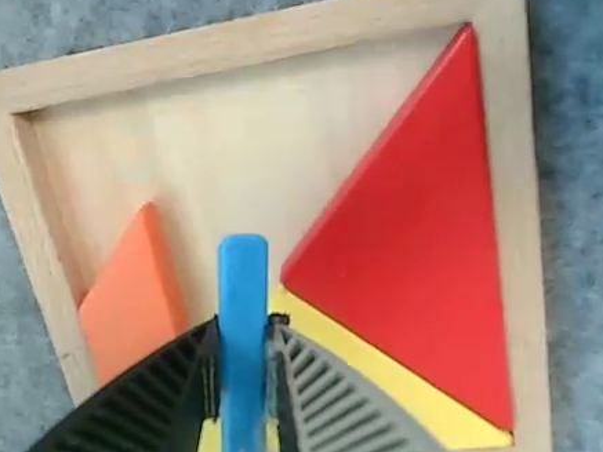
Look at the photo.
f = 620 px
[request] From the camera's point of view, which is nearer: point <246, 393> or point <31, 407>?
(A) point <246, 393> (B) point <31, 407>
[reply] A
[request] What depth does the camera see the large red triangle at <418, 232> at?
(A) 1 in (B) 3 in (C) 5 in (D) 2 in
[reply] C
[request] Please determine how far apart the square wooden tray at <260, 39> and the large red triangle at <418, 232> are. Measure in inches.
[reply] 2 in
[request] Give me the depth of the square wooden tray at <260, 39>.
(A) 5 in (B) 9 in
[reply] A
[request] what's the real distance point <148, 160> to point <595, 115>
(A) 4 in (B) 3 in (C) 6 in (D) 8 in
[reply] A
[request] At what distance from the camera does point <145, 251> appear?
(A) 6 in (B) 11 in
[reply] A
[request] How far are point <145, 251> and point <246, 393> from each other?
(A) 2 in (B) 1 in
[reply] A
